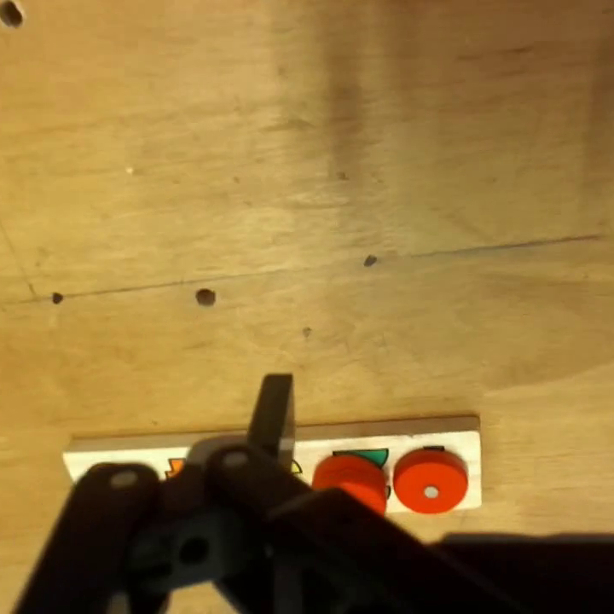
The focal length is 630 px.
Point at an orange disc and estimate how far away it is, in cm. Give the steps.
Pixel: (431, 470)
Edges: (393, 481), (467, 481)
Size in the image = 467 - 393 = 74 px
Real size ~ 3.6 cm
Distance = focal length * real size / size in the image = 630 * 3.6 / 74 = 30.6 cm
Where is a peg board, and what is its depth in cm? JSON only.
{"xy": [382, 440], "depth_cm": 31.1}
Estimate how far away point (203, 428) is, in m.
0.329
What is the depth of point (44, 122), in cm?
24.9
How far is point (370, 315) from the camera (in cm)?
28.8
